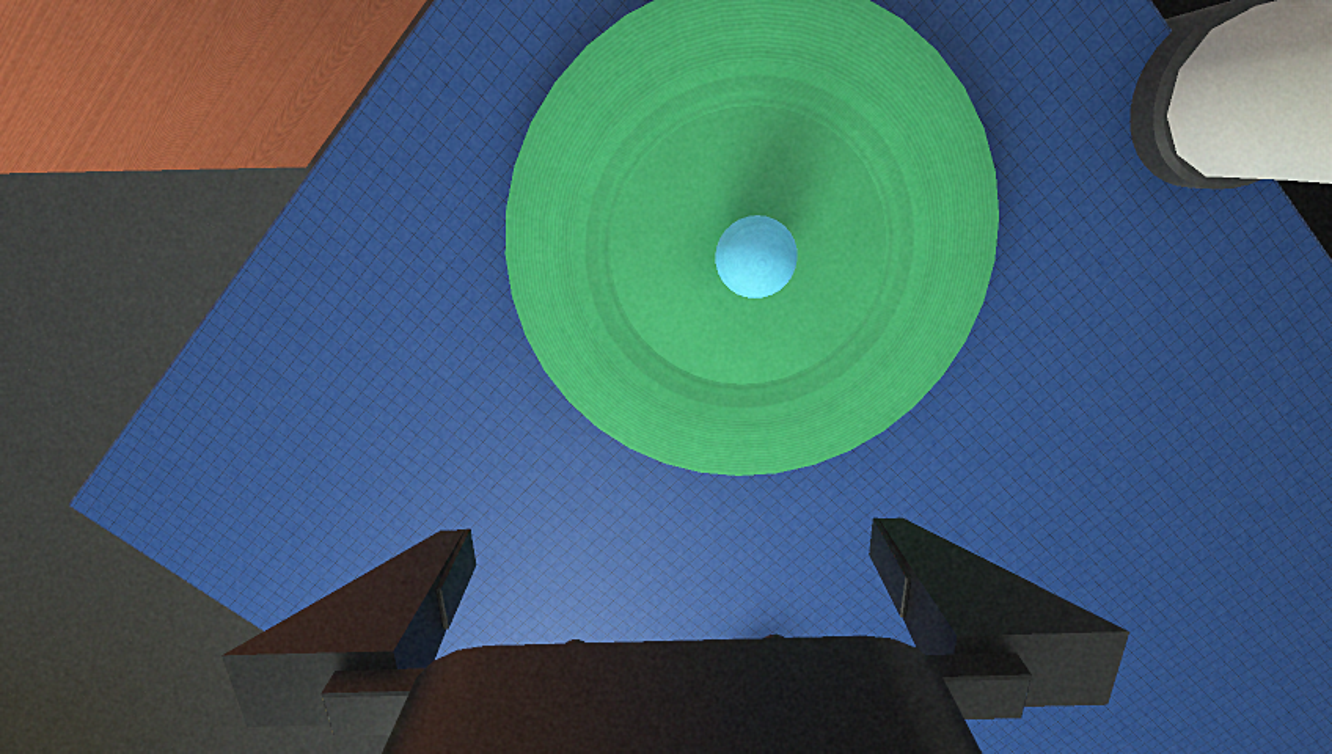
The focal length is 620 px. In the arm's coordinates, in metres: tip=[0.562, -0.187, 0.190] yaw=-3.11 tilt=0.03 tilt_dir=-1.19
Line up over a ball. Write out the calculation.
Ball: pixel (756, 256)
Going straight down, the gripper lands at: (669, 324)
Offset right in the image: about 0.043 m
Offset up in the image: about 0.045 m
Image right, in the arm's axes = (cos(yaw), sin(yaw)) = (cos(-3.11), sin(-3.11)) = (-1.000, -0.032)
Image up, in the arm's axes = (-sin(yaw), cos(yaw)) = (0.032, -1.000)
Move = offset right * image right + offset up * image up = 0.043 * (-1.000, -0.032) + 0.045 * (0.032, -1.000) = (-0.042, -0.046) m
New position = tip + move = (0.562, -0.187) + (-0.042, -0.046) = (0.520, -0.233) m
Distance to move = sqrt((-0.042)^2 + (-0.046)^2) = 0.062 m
Lined up before the move (within 0.02 m)? 0.062 >= 0.02, so no
